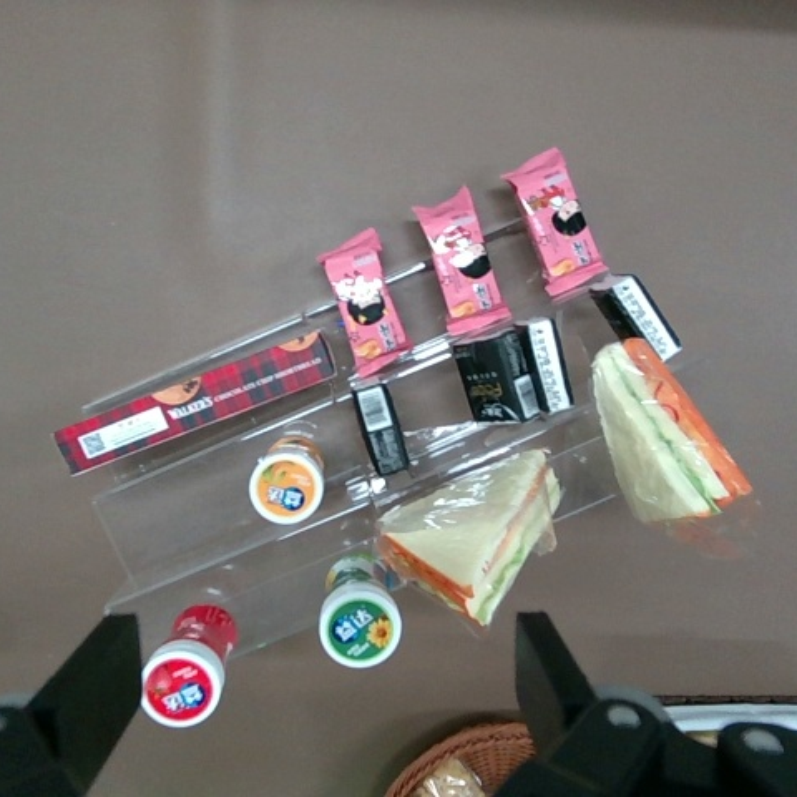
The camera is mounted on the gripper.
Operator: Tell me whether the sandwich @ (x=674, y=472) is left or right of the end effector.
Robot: Right
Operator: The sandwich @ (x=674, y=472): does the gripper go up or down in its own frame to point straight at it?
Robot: Down
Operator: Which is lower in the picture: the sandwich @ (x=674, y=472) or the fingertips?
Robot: The fingertips
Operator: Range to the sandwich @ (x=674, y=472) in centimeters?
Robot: 41.6cm
